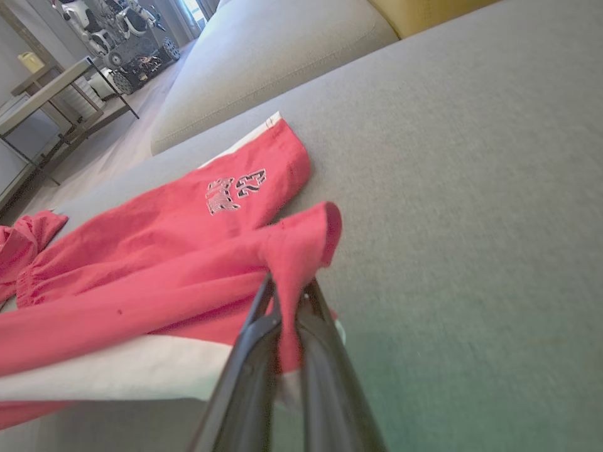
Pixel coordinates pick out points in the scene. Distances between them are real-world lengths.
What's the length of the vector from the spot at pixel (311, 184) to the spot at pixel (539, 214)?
151 mm.

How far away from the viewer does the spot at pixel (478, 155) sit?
213 mm.

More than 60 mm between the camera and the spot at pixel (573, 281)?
Yes.

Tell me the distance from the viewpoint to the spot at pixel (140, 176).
441 mm.

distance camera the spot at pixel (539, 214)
173 mm.

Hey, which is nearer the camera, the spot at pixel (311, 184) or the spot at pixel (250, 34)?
The spot at pixel (311, 184).

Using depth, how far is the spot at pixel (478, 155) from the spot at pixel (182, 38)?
3974 mm.

